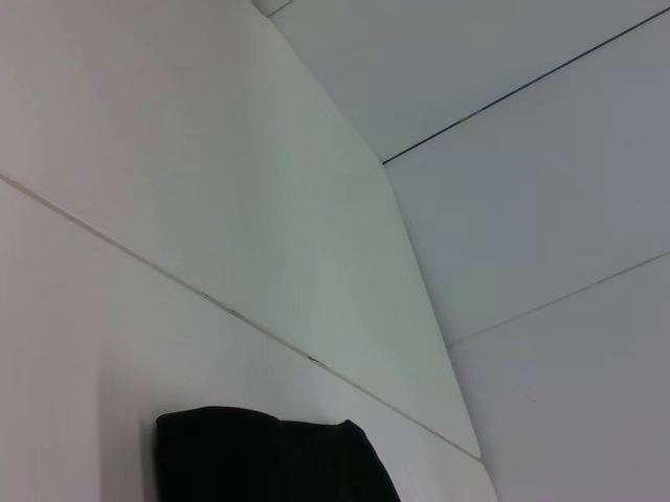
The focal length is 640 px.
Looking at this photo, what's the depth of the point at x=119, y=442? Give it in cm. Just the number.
30

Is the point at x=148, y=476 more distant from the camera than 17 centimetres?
yes

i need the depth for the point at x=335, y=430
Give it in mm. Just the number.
485

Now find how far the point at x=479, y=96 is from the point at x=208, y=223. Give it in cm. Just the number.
73

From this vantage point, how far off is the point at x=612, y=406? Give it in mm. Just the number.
838

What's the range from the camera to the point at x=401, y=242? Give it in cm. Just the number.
104

